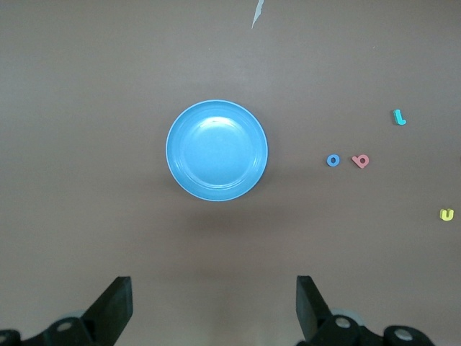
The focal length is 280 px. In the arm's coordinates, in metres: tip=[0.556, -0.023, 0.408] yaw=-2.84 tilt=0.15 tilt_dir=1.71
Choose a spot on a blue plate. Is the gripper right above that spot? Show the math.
Blue plate: pixel (217, 143)
Going straight down, the gripper lands at: (232, 159)
Offset right in the picture ≈ -0.029 m
Offset up in the picture ≈ 0.033 m
Picture right, in the arm's axes = (cos(yaw), sin(yaw)) = (cos(-2.84), sin(-2.84)) = (-0.955, -0.297)
Picture up, in the arm's axes = (-sin(yaw), cos(yaw)) = (0.297, -0.955)
Move = offset right × picture right + offset up × picture up = -0.029 × (-0.955, -0.297) + 0.033 × (0.297, -0.955) = (0.037, -0.023) m
Goal = tip + move = (0.556, -0.023) + (0.037, -0.023) = (0.593, -0.046) m
Distance to move = √(0.037² + (-0.023)²) = 0.044 m
Lined up (within 0.02 m)? 0.044 ≥ 0.02, so no
